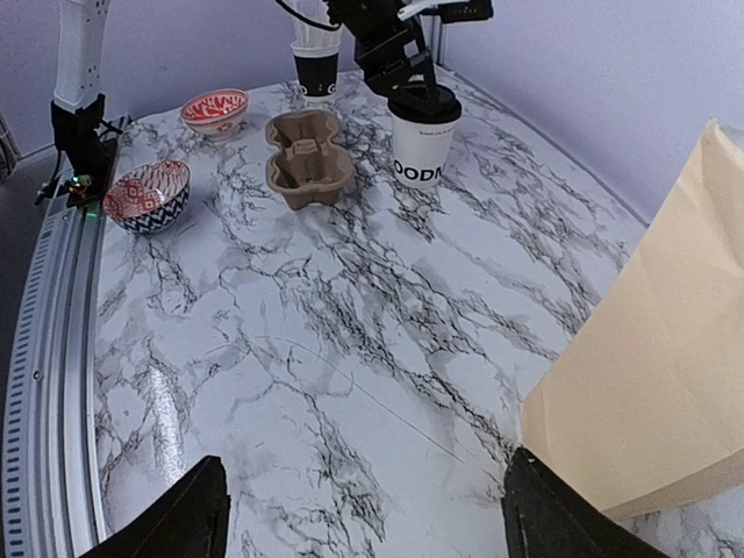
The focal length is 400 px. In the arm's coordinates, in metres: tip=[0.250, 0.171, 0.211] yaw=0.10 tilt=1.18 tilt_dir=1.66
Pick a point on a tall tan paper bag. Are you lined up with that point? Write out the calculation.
Tall tan paper bag: at (634, 417)
Spot straight below the gripper: (358, 538)
Gap right in the image: about 0.127 m
Gap up in the image: about 0.026 m
Image right, in the arm's axes = (cos(yaw), sin(yaw)) = (cos(0.10), sin(0.10)) = (0.995, 0.100)
Image up, in the arm's axes = (-sin(yaw), cos(yaw)) = (-0.100, 0.995)
Move = gap right * image right + gap up * image up = 0.127 * (0.995, 0.100) + 0.026 * (-0.100, 0.995) = (0.124, 0.039) m
Target = tip + move = (0.250, 0.171) + (0.124, 0.039) = (0.374, 0.210) m
Length of the move = sqrt(0.124^2 + 0.039^2) = 0.130 m
Lined up (within 0.02 m)? 0.130 >= 0.02, so no
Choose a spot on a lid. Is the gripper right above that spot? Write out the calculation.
Lid: at (450, 109)
Spot straight below the gripper: (358, 538)
Gap right in the image: about 0.103 m
Gap up in the image: about 0.402 m
Image right, in the arm's axes = (cos(yaw), sin(yaw)) = (cos(0.10), sin(0.10)) = (0.995, 0.100)
Image up, in the arm's axes = (-sin(yaw), cos(yaw)) = (-0.100, 0.995)
Move = gap right * image right + gap up * image up = 0.103 * (0.995, 0.100) + 0.402 * (-0.100, 0.995) = (0.062, 0.410) m
Target = tip + move = (0.250, 0.171) + (0.062, 0.410) = (0.312, 0.581) m
Length of the move = sqrt(0.062^2 + 0.410^2) = 0.415 m
Lined up (within 0.02 m)? 0.415 >= 0.02, so no
